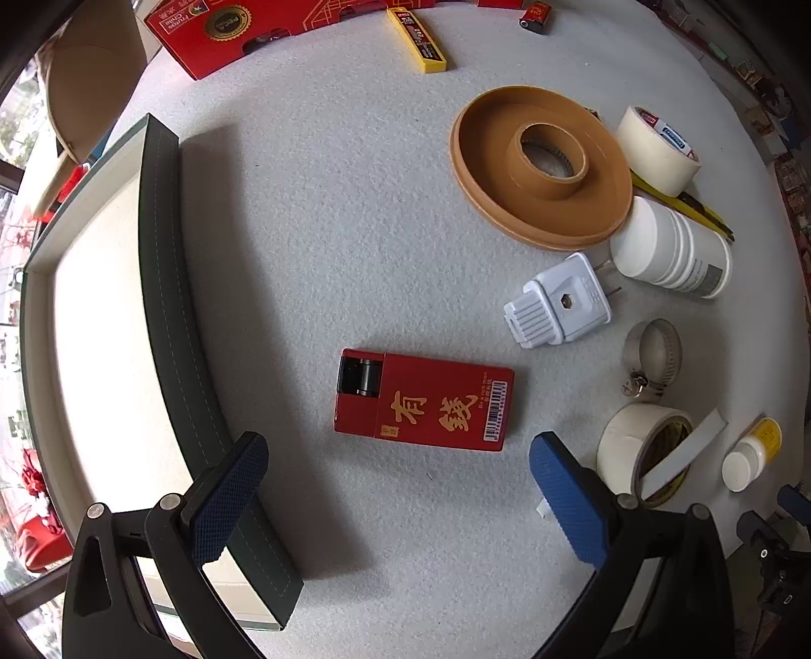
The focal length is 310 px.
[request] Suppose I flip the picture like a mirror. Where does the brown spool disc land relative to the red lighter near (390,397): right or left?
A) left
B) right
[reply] A
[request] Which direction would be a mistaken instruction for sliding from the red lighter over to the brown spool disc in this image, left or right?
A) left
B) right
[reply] A
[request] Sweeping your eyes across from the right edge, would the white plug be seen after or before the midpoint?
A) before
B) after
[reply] A
